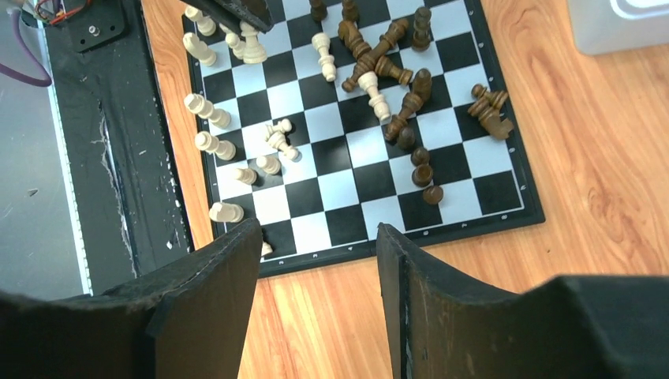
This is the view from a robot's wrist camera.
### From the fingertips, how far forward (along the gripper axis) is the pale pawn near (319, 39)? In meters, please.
The pale pawn near (319, 39) is 0.214 m ahead.

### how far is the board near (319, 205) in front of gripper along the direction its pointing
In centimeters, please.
Close to 9.9 cm.

